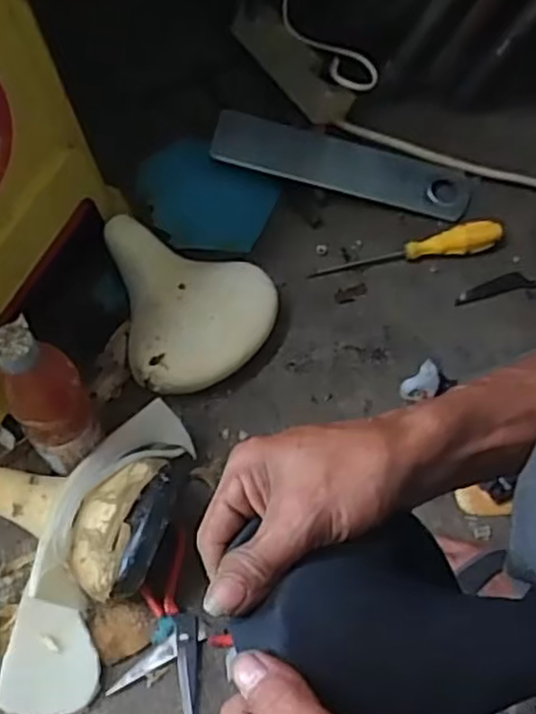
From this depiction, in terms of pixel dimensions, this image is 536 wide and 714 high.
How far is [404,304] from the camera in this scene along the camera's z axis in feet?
2.75

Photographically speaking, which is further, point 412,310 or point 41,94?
point 412,310

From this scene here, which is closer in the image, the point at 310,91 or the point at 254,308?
the point at 254,308

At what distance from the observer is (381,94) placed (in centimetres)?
98.8

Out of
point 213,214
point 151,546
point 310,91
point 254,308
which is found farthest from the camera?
point 310,91

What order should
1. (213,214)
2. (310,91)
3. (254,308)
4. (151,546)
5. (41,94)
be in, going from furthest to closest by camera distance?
(310,91), (213,214), (254,308), (41,94), (151,546)

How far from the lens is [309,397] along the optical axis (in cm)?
76.8

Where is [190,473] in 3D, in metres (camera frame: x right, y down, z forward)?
(-0.080, 0.120, 0.710)

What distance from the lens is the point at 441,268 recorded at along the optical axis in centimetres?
86.2

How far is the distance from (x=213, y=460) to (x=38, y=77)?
38.6 cm

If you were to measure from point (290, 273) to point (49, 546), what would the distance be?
41.6cm

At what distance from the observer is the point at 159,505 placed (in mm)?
601

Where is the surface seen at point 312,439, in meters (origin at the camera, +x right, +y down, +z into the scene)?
(0.021, 0.041, 0.349)

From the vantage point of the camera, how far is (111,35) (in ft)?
3.10

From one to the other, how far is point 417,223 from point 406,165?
78 millimetres

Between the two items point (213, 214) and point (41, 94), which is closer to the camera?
point (41, 94)

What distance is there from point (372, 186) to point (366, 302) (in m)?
0.15

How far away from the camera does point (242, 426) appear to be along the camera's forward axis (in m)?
0.74

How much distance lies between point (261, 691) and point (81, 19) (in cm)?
88.6

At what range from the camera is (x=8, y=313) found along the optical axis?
2.225 ft

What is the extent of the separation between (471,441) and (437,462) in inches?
0.93

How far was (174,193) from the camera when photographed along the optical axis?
0.88 meters

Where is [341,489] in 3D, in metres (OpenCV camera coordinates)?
(0.034, 0.063, 0.334)
